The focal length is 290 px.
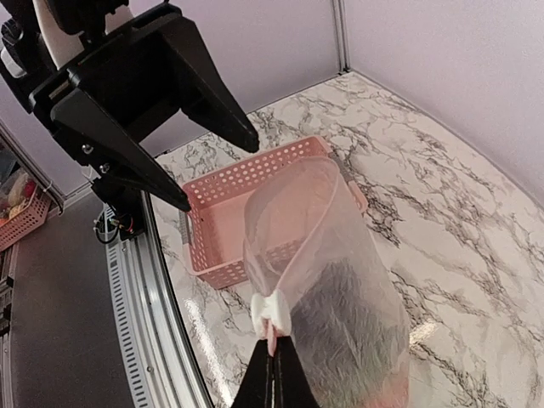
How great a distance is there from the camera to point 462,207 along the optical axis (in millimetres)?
471

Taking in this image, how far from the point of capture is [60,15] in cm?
8.1

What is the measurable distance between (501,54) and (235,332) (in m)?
0.70

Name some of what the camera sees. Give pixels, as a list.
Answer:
- zipper (274, 338)

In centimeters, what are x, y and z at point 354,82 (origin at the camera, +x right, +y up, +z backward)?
(27.1, 35.8, -80.7)

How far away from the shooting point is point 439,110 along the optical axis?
0.63 m

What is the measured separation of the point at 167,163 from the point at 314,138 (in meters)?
0.41

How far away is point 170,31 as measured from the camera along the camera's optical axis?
0.13 metres

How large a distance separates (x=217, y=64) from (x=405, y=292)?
2.328 feet

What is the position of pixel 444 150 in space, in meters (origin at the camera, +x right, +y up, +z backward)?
(0.401, 0.114, -0.566)

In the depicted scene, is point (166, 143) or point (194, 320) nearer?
point (194, 320)

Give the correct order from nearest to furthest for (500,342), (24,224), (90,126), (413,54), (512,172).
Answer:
1. (90,126)
2. (500,342)
3. (512,172)
4. (413,54)
5. (24,224)

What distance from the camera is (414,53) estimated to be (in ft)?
2.00

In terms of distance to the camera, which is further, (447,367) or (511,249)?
(511,249)

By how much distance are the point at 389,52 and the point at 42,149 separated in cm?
101.2

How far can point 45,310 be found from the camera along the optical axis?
0.53m

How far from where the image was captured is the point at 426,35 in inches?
21.25

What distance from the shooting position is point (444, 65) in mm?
543
